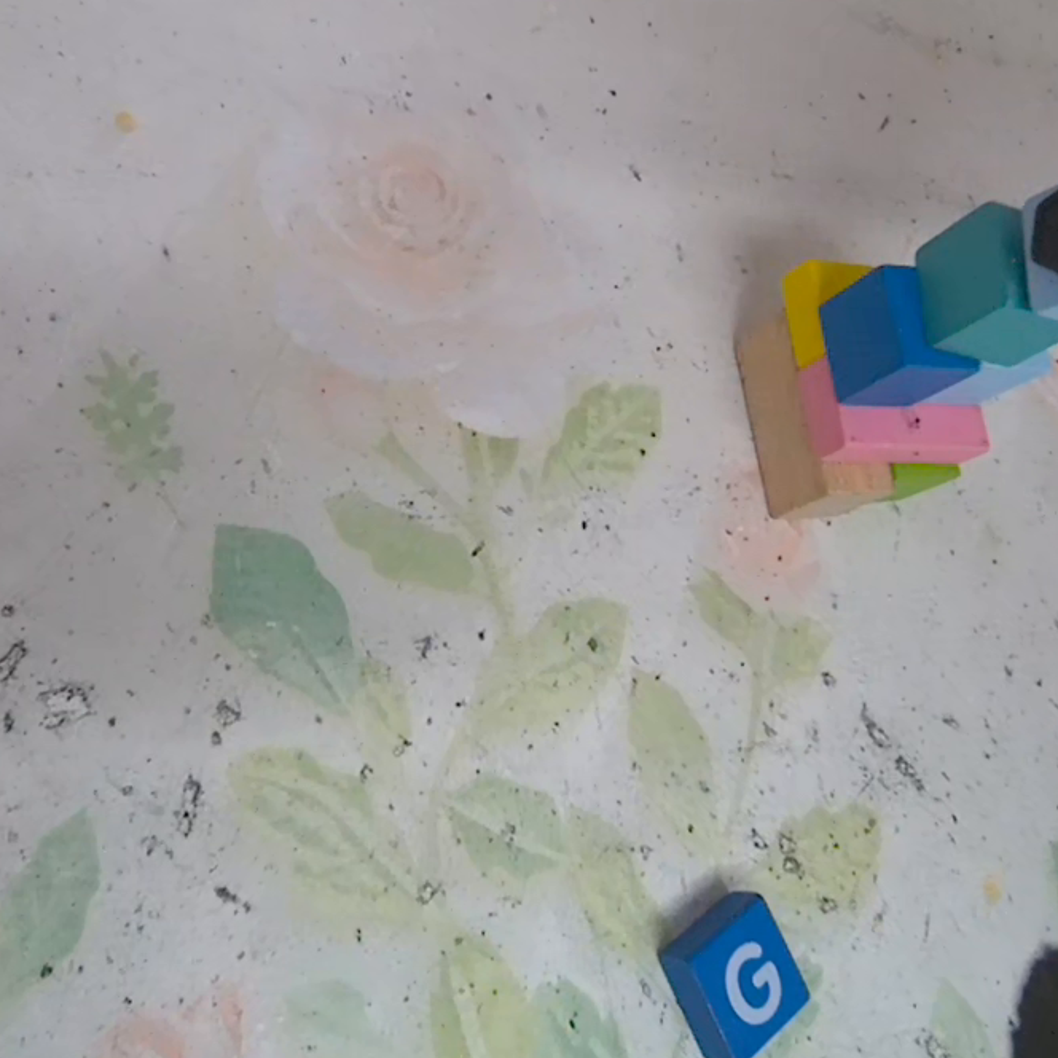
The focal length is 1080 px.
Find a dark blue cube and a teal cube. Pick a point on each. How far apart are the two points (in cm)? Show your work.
Dark blue cube: at (736, 982), depth ≈ 28.4 cm
Teal cube: at (980, 317), depth ≈ 28.7 cm
Offset in the image plane ≈ 17.7 cm
Depth offset = 28.7 - 28.4 = 0.3 cm
Straight-line distance = sqrt(offset in the image plane^2 + depth offset^2) = sqrt(17.7^2 + 0.3^2) = 17.7 cm
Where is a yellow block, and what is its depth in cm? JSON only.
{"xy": [811, 278], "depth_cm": 34.0}
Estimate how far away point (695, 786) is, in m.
0.314
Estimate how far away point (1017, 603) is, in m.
0.392
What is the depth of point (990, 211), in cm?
28.8
